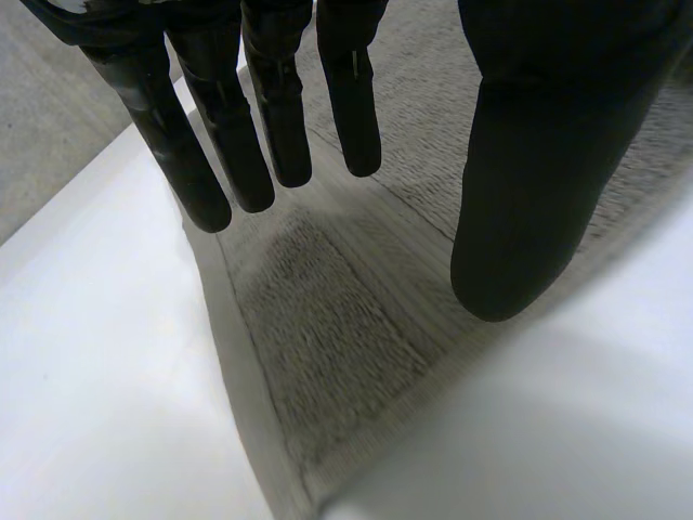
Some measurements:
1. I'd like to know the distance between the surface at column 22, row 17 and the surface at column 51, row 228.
0.258 m
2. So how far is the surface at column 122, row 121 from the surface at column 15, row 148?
0.135 m
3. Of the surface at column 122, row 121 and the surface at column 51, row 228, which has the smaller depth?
the surface at column 51, row 228
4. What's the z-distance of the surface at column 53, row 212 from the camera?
0.521 m
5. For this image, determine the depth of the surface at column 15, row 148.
0.522 m
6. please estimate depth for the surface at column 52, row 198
0.555 m
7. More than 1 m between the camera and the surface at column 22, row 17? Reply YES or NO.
NO
